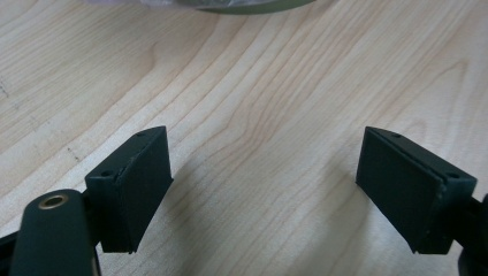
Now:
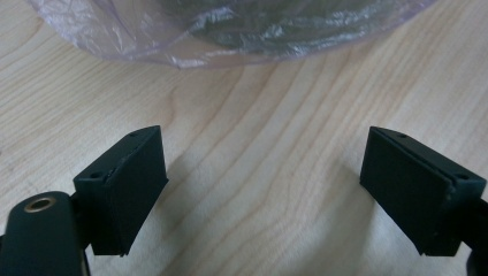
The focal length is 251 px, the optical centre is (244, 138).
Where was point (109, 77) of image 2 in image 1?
[100, 36]
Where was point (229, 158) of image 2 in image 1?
[199, 94]
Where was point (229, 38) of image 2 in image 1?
[202, 0]
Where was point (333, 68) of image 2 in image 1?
[293, 23]
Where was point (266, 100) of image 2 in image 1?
[233, 50]
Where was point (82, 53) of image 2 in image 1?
[76, 18]
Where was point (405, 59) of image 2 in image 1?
[358, 14]
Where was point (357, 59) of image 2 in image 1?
[315, 15]
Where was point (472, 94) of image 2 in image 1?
[414, 41]
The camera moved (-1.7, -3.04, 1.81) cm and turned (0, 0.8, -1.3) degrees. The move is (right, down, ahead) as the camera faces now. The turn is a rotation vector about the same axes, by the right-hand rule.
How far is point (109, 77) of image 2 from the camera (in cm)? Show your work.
Match in image 1: (100, 36)
Lens distortion: small
Without the rotation = (100, 36) rotated by (0, -0.8, 1.3) degrees = (98, 32)
Shift in y = 32 − 77 = -45 px
Pixels from centre = 32 − 138 = -106 px
Depth = (focal length × move down − pixels from centre × move ahead) / shift = (251 × (-3.04) − (-106) × 1.81) / (-45) = (-763.04 − (-191.86)) / (-45) = -571.18 / (-45) = 12.7 cm
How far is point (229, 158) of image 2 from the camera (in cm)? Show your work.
Match in image 1: (199, 94)
Lens distortion: small
Without the rotation = (199, 94) rotated by (0, -0.8, 1.3) degrees = (196, 93)
Shift in y = 93 − 158 = -65 px
Pixels from centre = 93 − 138 = -45 px
Depth = (focal length × move down − pixels from centre × move ahead) / shift = (251 × (-3.04) − (-45) × 1.81) / (-65) = (-763.04 − (-81.45)) / (-65) = -681.59 / (-65) = 10.5 cm
